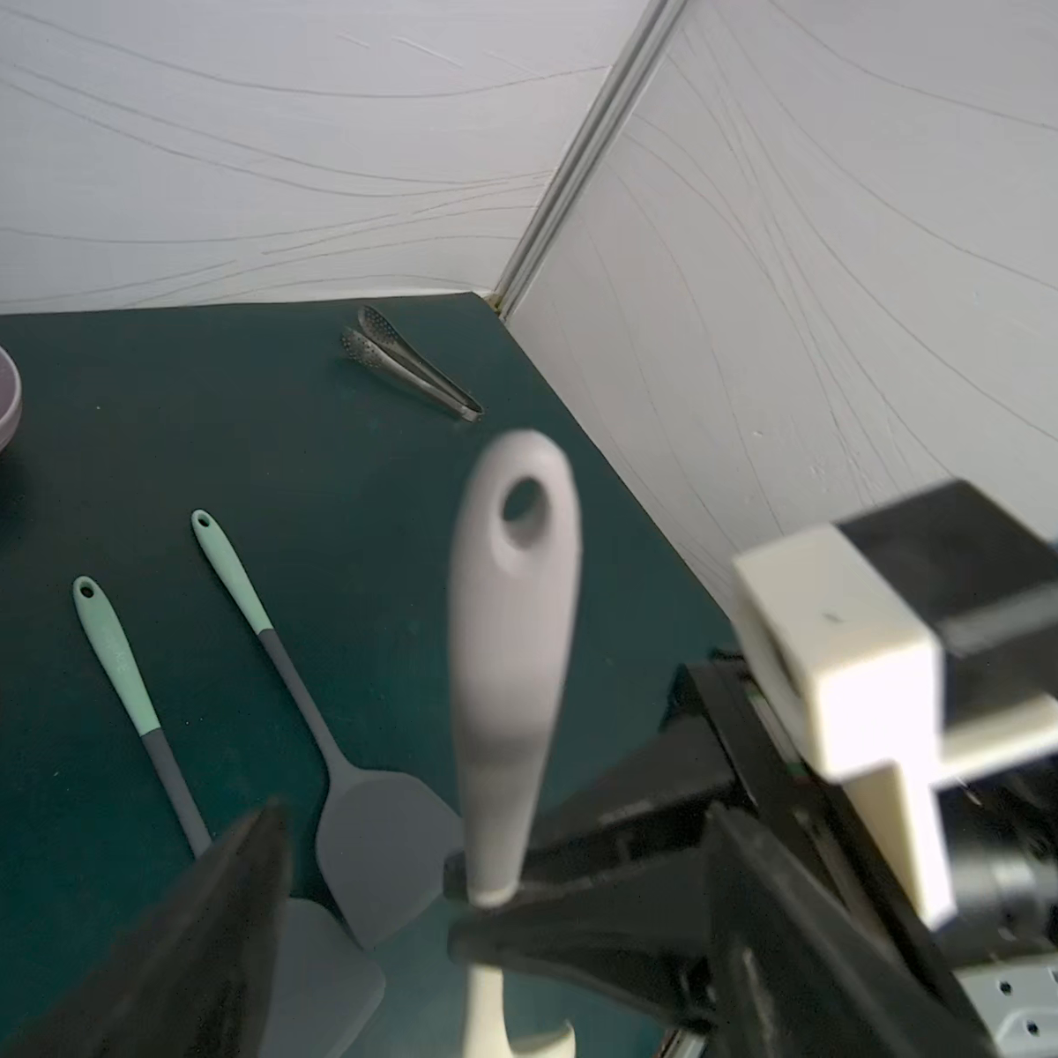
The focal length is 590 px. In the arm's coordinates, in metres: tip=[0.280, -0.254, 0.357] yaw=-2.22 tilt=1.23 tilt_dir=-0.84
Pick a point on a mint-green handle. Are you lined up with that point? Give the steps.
Mint-green handle: at (207, 531)
Where the gripper would land if lowered straight down: (211, 997)
Gap right in the image: about -0.084 m
Gap up in the image: about 0.271 m
Image right, in the arm's axes = (cos(yaw), sin(yaw)) = (cos(-2.22), sin(-2.22)) = (-0.605, -0.797)
Image up, in the arm's axes = (-sin(yaw), cos(yaw)) = (0.797, -0.605)
Move = gap right * image right + gap up * image up = -0.084 * (-0.605, -0.797) + 0.271 * (0.797, -0.605) = (0.267, -0.097) m
Goal = tip + move = (0.280, -0.254) + (0.267, -0.097) = (0.547, -0.351) m
Length of the move = sqrt(0.267^2 + (-0.097)^2) = 0.284 m
Lined up (within 0.02 m)? 0.284 >= 0.02, so no
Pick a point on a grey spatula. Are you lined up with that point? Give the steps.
Grey spatula: at (390, 831)
Where the gripper would land if lowered straight down: (211, 997)
Gap right in the image: about 0.087 m
Gap up in the image: about 0.084 m
Image right, in the arm's axes = (cos(yaw), sin(yaw)) = (cos(-2.22), sin(-2.22)) = (-0.605, -0.797)
Image up, in the arm's axes = (-sin(yaw), cos(yaw)) = (0.797, -0.605)
Move = gap right * image right + gap up * image up = 0.087 * (-0.605, -0.797) + 0.084 * (0.797, -0.605) = (0.014, -0.120) m
Goal = tip + move = (0.280, -0.254) + (0.014, -0.120) = (0.294, -0.374) m
Length of the move = sqrt(0.014^2 + (-0.120)^2) = 0.121 m
Lined up (within 0.02 m)? 0.121 >= 0.02, so no
